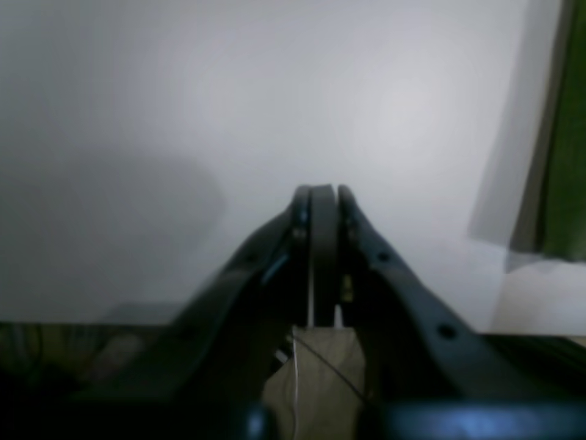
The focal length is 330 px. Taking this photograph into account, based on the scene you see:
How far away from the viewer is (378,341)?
0.267 ft

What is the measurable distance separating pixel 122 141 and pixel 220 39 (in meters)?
0.066

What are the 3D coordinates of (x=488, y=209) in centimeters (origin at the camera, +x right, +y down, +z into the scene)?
(9.3, -0.5, 15.0)

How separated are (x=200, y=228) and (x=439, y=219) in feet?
0.369

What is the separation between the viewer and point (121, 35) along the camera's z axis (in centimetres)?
16.3

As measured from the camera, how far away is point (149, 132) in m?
0.162

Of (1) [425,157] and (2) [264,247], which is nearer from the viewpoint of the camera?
(2) [264,247]

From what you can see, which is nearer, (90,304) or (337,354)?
(90,304)

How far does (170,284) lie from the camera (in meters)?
0.161

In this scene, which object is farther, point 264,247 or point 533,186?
point 533,186

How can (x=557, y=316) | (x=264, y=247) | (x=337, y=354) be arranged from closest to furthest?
1. (x=264, y=247)
2. (x=557, y=316)
3. (x=337, y=354)

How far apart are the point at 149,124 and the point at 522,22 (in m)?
0.184

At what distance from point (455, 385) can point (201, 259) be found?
0.130m

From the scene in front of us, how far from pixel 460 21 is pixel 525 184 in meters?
0.083

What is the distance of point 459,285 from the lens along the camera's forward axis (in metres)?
0.151

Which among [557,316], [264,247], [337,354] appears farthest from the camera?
[337,354]

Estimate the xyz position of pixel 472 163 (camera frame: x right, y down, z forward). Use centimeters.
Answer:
(8.5, -2.7, 15.1)

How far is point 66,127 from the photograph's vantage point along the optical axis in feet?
0.541

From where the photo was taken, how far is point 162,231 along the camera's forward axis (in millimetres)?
161

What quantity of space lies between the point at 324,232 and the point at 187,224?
86 millimetres

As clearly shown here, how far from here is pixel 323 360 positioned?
37.43 inches

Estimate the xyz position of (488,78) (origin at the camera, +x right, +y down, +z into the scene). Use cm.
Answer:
(9.3, -6.7, 15.0)

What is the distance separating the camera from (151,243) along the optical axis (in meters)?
0.162
